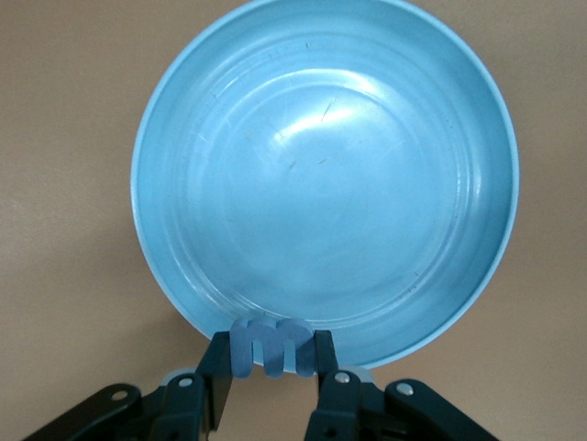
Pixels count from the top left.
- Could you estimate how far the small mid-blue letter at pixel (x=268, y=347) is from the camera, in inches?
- 6.0 inches from the camera.
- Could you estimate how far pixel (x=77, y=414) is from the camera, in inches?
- 3.9 inches from the camera.
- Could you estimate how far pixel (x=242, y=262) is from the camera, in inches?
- 8.0 inches from the camera.
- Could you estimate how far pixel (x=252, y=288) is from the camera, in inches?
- 8.1 inches from the camera.
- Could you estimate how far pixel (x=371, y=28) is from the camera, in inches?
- 6.9 inches from the camera.
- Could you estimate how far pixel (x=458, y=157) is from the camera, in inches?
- 7.6 inches from the camera.
